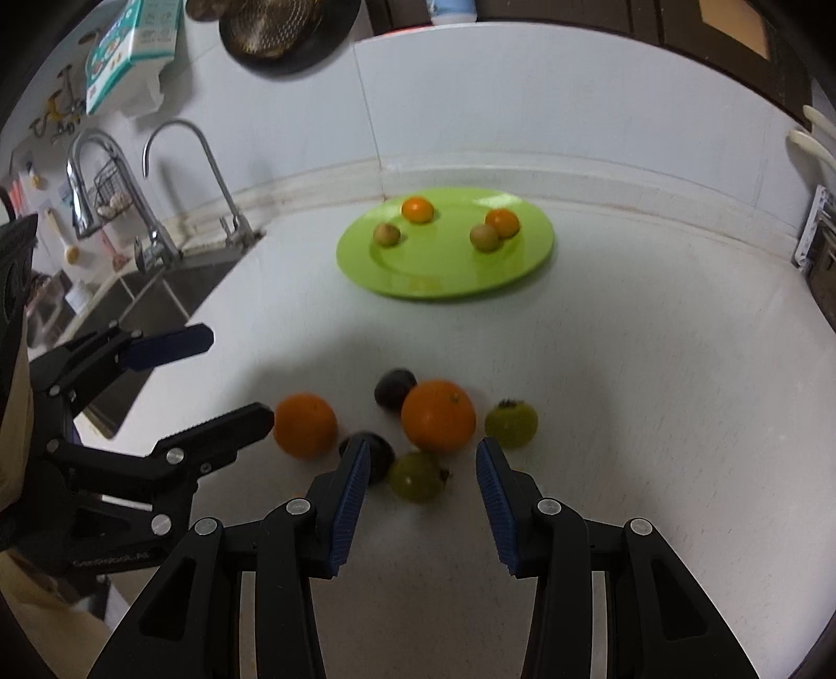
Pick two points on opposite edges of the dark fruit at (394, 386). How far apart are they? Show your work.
Real span ≈ 2.6 cm
Endpoints: (383, 407), (405, 369)
Apparent span = sqrt((405 - 383)^2 + (407 - 369)^2) = 44 px
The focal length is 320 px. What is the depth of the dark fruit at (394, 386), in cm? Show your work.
Distance = focal length * real span / apparent span = 320 * 2.6 / 44 = 18.9 cm
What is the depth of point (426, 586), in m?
0.13
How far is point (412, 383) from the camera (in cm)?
19.0
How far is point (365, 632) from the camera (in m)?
0.12
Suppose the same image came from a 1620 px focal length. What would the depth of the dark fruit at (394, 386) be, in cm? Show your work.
Distance = focal length * real span / apparent span = 1620 * 2.6 / 44 = 95.7 cm
